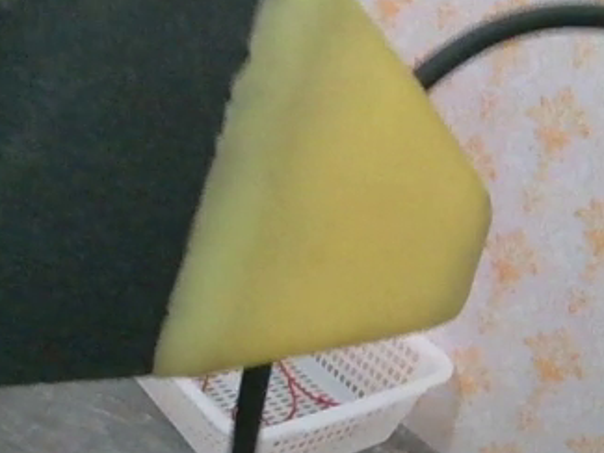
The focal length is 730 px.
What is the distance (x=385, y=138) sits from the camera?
0.064 m

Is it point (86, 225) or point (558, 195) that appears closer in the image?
point (86, 225)

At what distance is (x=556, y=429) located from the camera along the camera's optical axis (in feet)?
2.059

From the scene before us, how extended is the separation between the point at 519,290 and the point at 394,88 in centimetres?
61.7

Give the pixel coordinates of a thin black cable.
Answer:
(249, 435)

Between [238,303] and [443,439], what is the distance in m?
0.715

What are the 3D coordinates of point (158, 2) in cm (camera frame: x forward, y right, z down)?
(5.4, -1.0, -1.6)

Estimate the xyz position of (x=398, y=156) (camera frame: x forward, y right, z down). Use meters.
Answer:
(0.066, 0.009, -0.006)

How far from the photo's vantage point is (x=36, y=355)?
0.054 meters

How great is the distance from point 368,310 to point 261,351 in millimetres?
13

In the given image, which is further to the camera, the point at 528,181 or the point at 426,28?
the point at 426,28

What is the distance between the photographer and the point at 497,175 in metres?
0.657

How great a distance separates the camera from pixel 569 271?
2.005 ft

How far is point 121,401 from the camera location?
27.95 inches

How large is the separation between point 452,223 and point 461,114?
2.054 feet

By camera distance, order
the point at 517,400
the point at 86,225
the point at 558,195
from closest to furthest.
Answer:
the point at 86,225 < the point at 558,195 < the point at 517,400

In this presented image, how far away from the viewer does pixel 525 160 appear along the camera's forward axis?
63.4 centimetres

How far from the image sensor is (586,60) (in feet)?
1.922

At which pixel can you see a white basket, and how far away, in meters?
[313, 396], 0.767 meters
